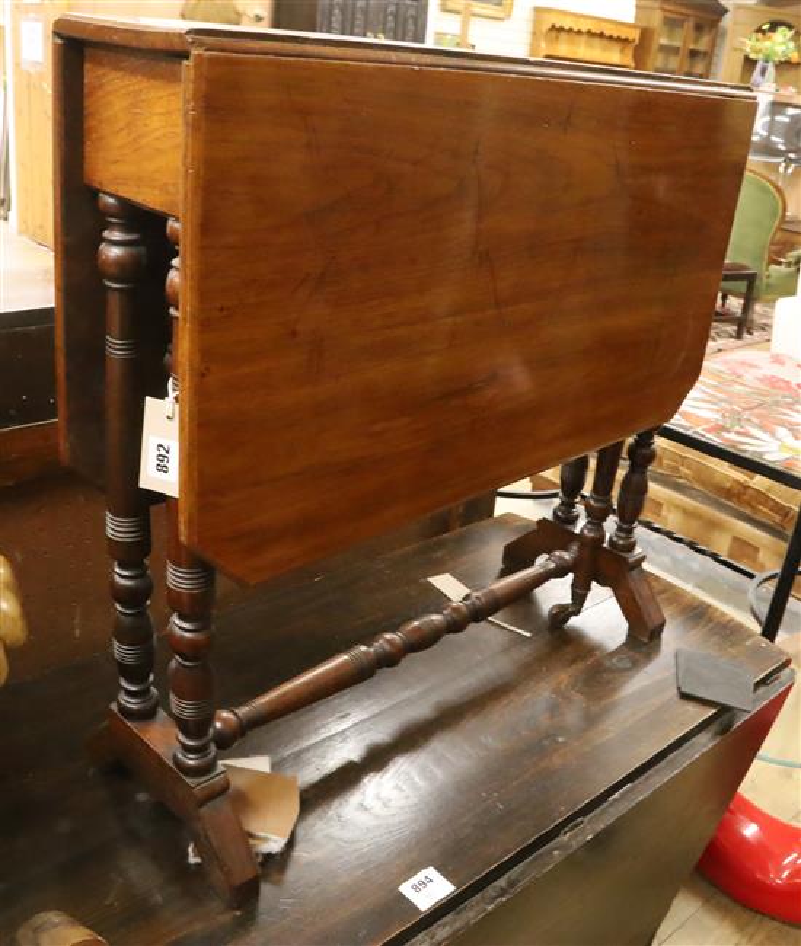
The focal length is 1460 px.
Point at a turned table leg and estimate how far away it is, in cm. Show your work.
Position in the image: (188, 609)
Endpoints: (171, 220), (197, 774)
Size in the image = √((197 - 171)² + (774 - 220)²) = 555 px
Real size ≈ 51.6 cm
Depth = focal length · real size / size in the image = 1460 · 51.6 / 555 = 135.7 cm
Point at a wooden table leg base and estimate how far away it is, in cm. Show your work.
Position in the image: (185, 799)
Endpoints: (111, 708), (258, 891)
Size in the image = √((258 - 111)² + (891 - 708)²) = 235 px
Real size ≈ 22.4 cm
Depth = focal length · real size / size in the image = 1460 · 22.4 / 235 = 139.2 cm
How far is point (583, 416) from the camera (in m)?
1.612
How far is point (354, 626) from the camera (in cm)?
182.5
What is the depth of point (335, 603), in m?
1.878
